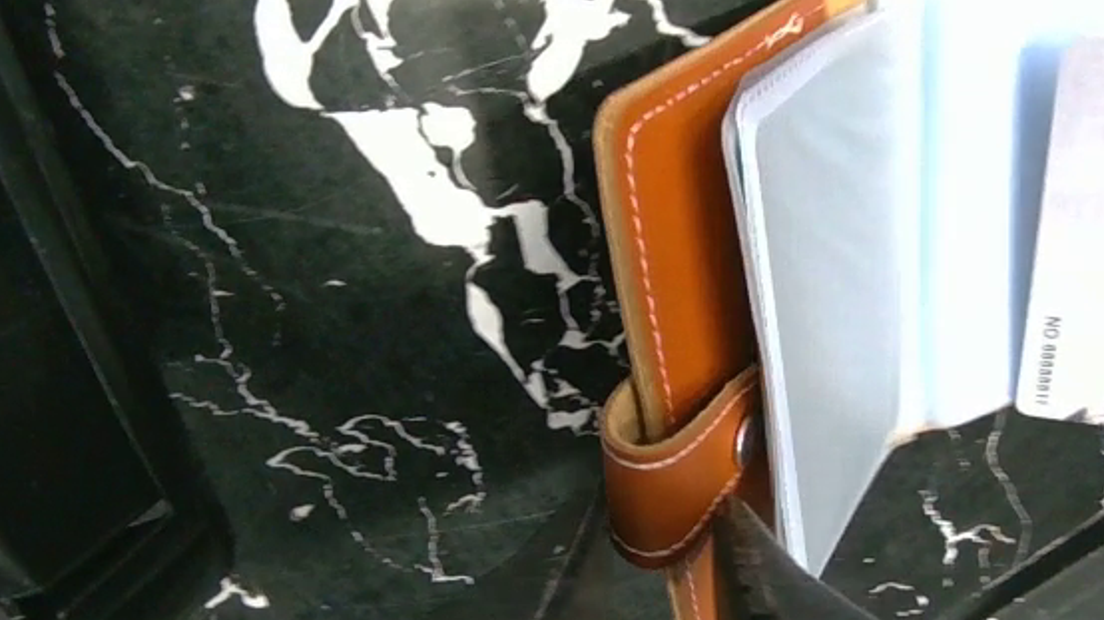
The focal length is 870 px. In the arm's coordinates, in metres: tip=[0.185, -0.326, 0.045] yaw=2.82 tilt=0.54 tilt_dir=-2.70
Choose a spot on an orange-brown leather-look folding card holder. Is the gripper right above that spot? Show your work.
Orange-brown leather-look folding card holder: pixel (682, 433)
Going straight down, the gripper lands at: (656, 509)
Gap right in the image ≈ -0.001 m
Gap up in the image ≈ 0.023 m
Image right, in the arm's axes = (cos(yaw), sin(yaw)) = (cos(2.82), sin(2.82)) = (-0.949, 0.316)
Image up, in the arm's axes = (-sin(yaw), cos(yaw)) = (-0.316, -0.949)
Move = gap right × image right + gap up × image up = -0.001 × (-0.949, 0.316) + 0.023 × (-0.316, -0.949) = (-0.006, -0.022) m
New position = tip + move = (0.185, -0.326) + (-0.006, -0.022) = (0.179, -0.348) m
Length of the move = √((-0.006)² + (-0.022)²) = 0.023 m
Lined up (within 0.02 m)? 0.023 ≥ 0.02, so no
